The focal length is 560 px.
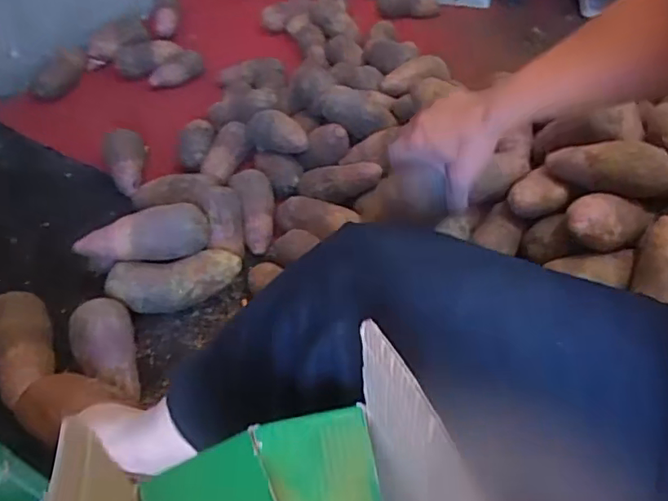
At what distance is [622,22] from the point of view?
16.18 inches

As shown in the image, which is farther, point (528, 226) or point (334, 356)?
point (528, 226)

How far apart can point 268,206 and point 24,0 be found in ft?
2.946

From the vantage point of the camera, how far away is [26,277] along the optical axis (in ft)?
3.044

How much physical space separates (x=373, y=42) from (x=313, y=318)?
1.046 m

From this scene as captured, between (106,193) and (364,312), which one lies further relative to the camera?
(106,193)

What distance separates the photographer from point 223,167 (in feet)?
3.401

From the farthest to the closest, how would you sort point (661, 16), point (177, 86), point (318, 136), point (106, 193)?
point (177, 86) → point (106, 193) → point (318, 136) → point (661, 16)

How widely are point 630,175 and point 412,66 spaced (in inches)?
16.58

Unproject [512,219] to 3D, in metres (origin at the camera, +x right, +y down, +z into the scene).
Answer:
(0.268, -0.047, 0.841)

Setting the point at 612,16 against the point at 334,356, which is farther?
the point at 612,16

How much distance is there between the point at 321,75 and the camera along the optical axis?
1.076 metres

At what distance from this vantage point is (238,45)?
1465 mm

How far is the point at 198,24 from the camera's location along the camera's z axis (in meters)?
1.416

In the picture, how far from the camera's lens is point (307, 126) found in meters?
1.022

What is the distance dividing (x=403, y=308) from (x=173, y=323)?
572 millimetres

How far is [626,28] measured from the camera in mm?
411

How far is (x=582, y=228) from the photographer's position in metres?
0.738

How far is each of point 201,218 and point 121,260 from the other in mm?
129

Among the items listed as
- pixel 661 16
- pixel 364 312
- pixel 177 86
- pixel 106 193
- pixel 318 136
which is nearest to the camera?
pixel 364 312

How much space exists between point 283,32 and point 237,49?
0.417ft

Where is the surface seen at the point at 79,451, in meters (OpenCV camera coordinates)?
(-0.109, 0.086, 0.244)

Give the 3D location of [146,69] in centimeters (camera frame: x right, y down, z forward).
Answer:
(-44.6, -43.0, 135.6)
